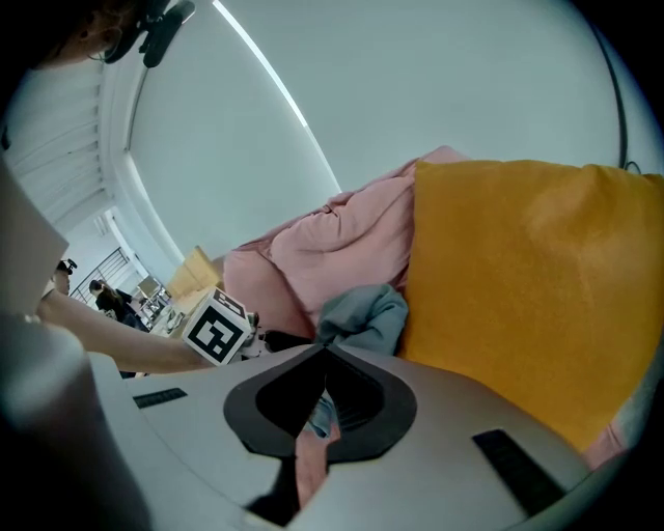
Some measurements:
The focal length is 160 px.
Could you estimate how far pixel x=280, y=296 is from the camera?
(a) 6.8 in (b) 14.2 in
b
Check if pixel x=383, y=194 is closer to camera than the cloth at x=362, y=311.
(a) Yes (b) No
b
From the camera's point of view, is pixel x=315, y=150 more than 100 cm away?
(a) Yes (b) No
b
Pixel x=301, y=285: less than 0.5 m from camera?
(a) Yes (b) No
a
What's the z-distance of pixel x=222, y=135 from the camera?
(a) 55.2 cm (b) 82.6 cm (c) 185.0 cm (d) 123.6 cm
a
